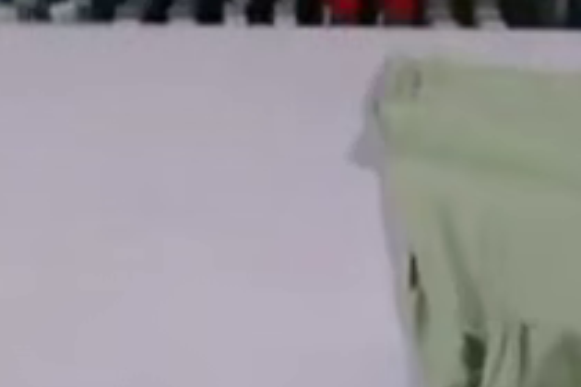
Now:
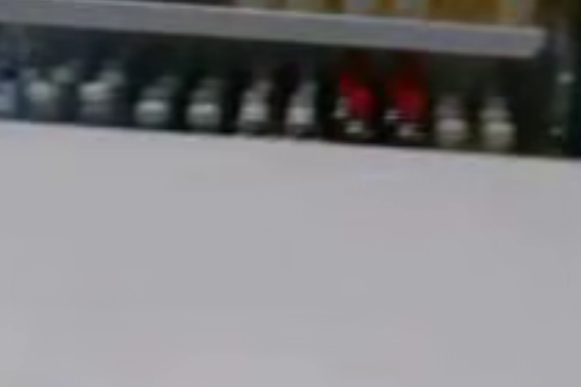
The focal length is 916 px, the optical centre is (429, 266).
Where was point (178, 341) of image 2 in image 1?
[248, 244]
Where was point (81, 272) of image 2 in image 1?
[119, 177]
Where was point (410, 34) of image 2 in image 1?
out of view
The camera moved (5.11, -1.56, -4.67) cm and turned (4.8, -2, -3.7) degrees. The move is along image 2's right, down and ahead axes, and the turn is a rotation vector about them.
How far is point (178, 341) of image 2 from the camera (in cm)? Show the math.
Same point in image 1: (248, 244)
Lens distortion: small
Without the rotation = (248, 244) rotated by (-4.8, 2, 3.7) degrees = (280, 310)
Shift in x = 280 - 178 = 102 px
Pixels from centre = 280 - 429 = -149 px
Depth = (focal length * move right - pixels from centre * move ahead) / shift = (916 * 5.11 - (-149) * (-4.67)) / 102 = (4680.76 - 695.83) / 102 = 3984.93 / 102 = 39.1 cm
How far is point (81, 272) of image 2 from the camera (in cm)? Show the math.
Same point in image 1: (119, 177)
Lens distortion: small
Without the rotation = (119, 177) rotated by (-4.8, 2, 3.7) degrees = (160, 236)
Shift in x = 160 - 81 = 79 px
Pixels from centre = 160 - 429 = -269 px
Depth = (focal length * move right - pixels from centre * move ahead) / shift = (916 * 5.11 - (-269) * (-4.67)) / 79 = (4680.76 - 1256.23) / 79 = 3424.53 / 79 = 43.3 cm
